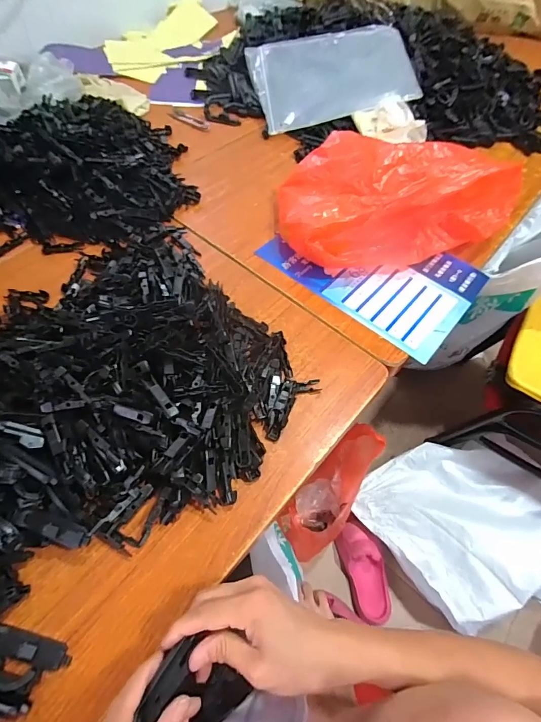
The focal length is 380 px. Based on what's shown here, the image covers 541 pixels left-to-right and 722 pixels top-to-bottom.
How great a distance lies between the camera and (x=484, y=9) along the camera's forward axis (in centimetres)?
103.9

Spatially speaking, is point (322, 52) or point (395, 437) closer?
point (322, 52)

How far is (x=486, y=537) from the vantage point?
2.577ft

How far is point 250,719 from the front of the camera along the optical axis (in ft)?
1.414

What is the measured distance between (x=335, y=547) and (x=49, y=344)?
2.538 ft

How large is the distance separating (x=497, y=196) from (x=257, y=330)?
42.0 cm

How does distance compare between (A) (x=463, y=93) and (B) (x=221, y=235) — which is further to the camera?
(A) (x=463, y=93)

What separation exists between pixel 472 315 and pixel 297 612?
0.735m

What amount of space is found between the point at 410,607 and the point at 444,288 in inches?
27.74

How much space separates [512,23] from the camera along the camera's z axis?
1064 millimetres

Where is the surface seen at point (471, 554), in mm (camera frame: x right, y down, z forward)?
(414, 398, 779)

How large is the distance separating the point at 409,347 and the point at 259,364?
0.196 meters

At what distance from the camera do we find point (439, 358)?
101.5 cm

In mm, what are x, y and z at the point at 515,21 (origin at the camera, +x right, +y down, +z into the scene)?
(689, -952, 1062)

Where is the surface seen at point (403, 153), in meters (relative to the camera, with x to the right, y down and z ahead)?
(0.193, -0.299, 0.546)

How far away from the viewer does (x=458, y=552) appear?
2.570ft

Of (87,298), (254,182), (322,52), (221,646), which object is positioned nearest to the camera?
(221,646)

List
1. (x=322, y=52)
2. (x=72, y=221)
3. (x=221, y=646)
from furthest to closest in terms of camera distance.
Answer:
1. (x=322, y=52)
2. (x=72, y=221)
3. (x=221, y=646)

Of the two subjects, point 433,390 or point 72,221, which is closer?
point 72,221

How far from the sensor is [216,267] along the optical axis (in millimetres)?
537

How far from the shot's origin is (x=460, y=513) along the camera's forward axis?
31.93 inches

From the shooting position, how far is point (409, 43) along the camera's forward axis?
2.686ft

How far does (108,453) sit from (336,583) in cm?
72.6
